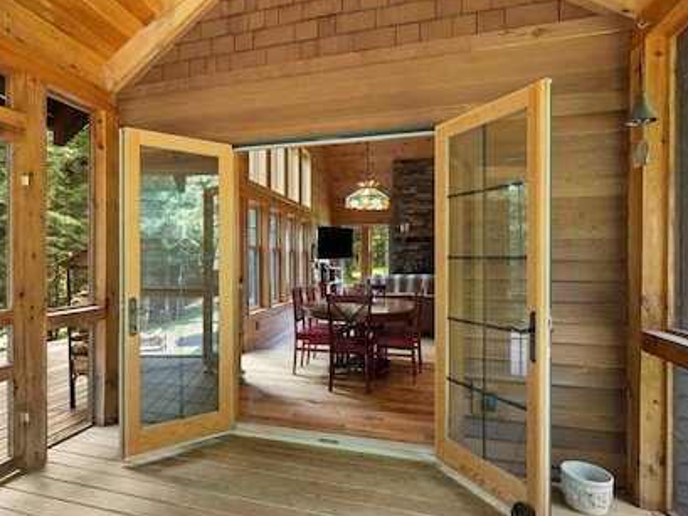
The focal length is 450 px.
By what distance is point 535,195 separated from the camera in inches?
92.1

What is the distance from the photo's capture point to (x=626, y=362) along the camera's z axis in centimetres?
282

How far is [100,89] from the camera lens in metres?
3.27

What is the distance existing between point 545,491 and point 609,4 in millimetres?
2610

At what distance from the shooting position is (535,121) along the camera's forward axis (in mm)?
2333

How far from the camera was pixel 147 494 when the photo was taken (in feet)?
7.89

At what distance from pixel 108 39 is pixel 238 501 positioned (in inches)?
128

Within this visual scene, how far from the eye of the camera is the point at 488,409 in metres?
2.78

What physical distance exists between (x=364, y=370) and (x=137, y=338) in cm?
300

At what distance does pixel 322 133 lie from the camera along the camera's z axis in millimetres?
3216

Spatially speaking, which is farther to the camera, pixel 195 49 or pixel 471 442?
pixel 195 49

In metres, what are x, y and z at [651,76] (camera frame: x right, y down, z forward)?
(1.58, -0.95, 2.62)

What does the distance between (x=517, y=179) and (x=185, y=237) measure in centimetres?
219

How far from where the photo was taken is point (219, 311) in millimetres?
3324

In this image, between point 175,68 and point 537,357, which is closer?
point 537,357

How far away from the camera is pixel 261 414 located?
3.75 m

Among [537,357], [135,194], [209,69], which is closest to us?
[537,357]

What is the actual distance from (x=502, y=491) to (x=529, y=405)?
530mm

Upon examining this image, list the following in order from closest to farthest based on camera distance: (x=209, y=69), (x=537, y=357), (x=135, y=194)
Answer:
(x=537, y=357) < (x=135, y=194) < (x=209, y=69)

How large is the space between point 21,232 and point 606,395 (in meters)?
3.63

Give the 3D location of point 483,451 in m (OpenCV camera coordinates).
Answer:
(0.79, 1.13, 2.78)

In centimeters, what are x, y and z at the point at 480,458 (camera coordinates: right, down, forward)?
(77, 117, 276)

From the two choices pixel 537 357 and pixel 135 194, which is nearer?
pixel 537 357
